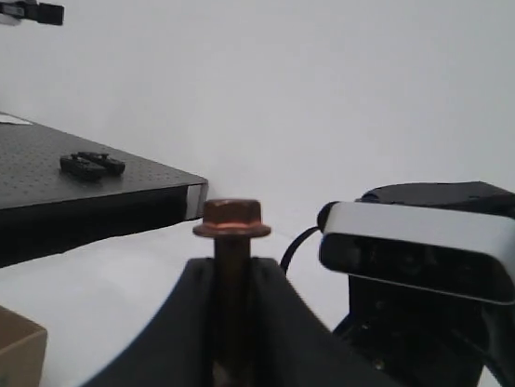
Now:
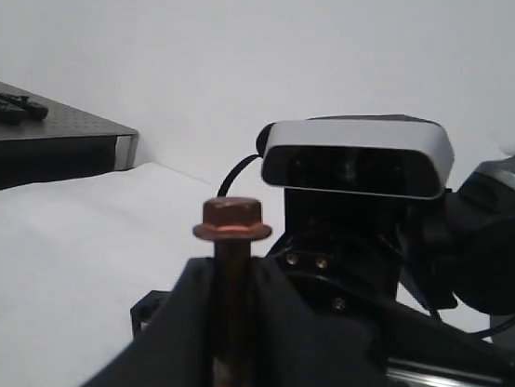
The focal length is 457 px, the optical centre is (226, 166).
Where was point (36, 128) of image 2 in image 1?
[114, 184]
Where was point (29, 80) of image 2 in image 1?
[108, 136]
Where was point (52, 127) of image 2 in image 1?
[129, 182]
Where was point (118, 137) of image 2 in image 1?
[189, 186]
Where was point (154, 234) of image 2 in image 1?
hidden
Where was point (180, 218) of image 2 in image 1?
hidden
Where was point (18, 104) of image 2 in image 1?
[98, 162]
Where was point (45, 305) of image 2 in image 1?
hidden
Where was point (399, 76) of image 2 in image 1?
[476, 116]
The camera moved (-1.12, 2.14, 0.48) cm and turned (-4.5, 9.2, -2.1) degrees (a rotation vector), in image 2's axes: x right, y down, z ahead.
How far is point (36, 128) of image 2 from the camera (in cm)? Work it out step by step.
Same point in image 1: (114, 184)
Lens distortion: small
Without the rotation = (114, 184) rotated by (4.5, -9.2, 2.1) degrees = (32, 142)
Shift in y = 142 - 128 = 14 px
Pixels from centre = 142 - 166 = -24 px
Depth = (focal length * move down - pixels from centre * move ahead) / shift = (457 * 2.14 - (-24) * 0.48) / 14 = (977.98 - (-11.52)) / 14 = 989.5 / 14 = 70.7 cm
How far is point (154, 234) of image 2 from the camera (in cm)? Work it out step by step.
Same point in image 1: hidden, so can't triangulate
Estimated depth: about 57.0 cm
